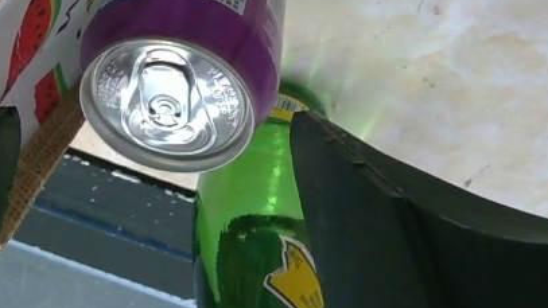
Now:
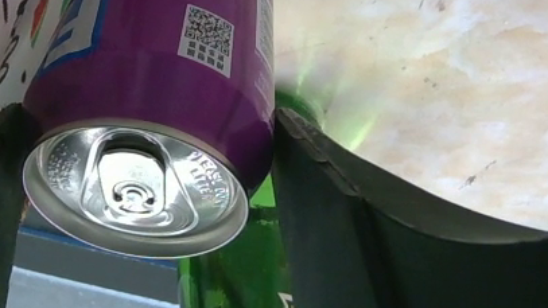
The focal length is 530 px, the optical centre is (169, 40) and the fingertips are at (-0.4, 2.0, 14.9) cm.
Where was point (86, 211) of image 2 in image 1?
[125, 126]
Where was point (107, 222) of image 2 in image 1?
[140, 137]
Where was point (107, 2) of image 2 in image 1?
out of view
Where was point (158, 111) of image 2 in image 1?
[189, 33]
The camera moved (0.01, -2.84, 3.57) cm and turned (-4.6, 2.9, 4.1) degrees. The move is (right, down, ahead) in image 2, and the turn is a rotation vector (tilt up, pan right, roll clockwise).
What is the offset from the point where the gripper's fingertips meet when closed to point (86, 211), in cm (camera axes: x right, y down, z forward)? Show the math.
In image 1: (125, 126)
Lens distortion: small
Without the rotation = (125, 126) rotated by (4.6, -2.9, -4.1) degrees = (103, 87)
Shift in y = 87 - 211 = -124 px
Pixels from centre = 87 - 40 = 47 px
Depth = (focal length * move down - pixels from centre * move ahead) / shift = (530 * (-2.84) - 47 * 3.57) / (-124) = (-1505.2 - 167.79) / (-124) = -1672.99 / (-124) = 13.5 cm
Right of the camera = (x - centre x) * depth / focal length = (86 - 169) * 13.5 / 530 = -2.1 cm
Down from the camera = (y - centre y) * depth / focal length = (211 - 40) * 13.5 / 530 = 4.4 cm
Offset = (right, down, depth) - fingertips = (-2.1, 4.4, 13.5) - (-0.4, 2.0, 14.9) = (-1.7, 2.4, -1.4) cm
If I closed now, would that point be between the fingertips? maybe
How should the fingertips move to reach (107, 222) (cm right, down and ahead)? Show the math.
In image 1: (140, 137)
Lens distortion: small
Without the rotation = (140, 137) rotated by (4.6, -2.9, -4.1) degrees = (119, 97)
Shift in y = 97 - 222 = -125 px
Pixels from centre = 97 - 40 = 57 px
Depth = (focal length * move down - pixels from centre * move ahead) / shift = (530 * (-2.84) - 57 * 3.57) / (-125) = (-1505.2 - 203.49) / (-125) = -1708.69 / (-125) = 13.7 cm
Right of the camera = (x - centre x) * depth / focal length = (107 - 169) * 13.7 / 530 = -1.6 cm
Down from the camera = (y - centre y) * depth / focal length = (222 - 40) * 13.7 / 530 = 4.7 cm
Offset = (right, down, depth) - fingertips = (-1.6, 4.7, 13.7) - (-0.4, 2.0, 14.9) = (-1.2, 2.7, -1.2) cm
If I closed now, would that point be between the fingertips? maybe
